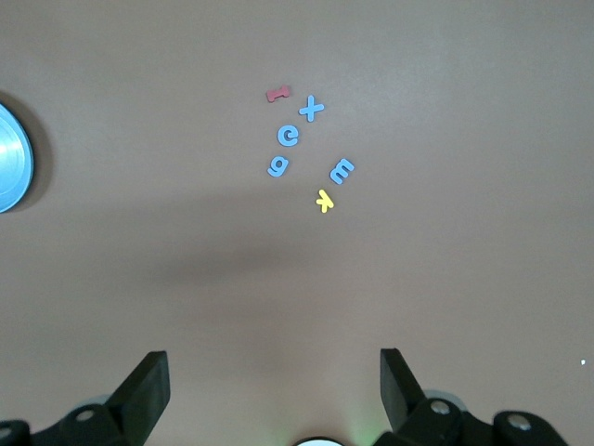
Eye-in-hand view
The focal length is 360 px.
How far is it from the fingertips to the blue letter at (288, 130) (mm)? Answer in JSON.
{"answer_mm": 441}
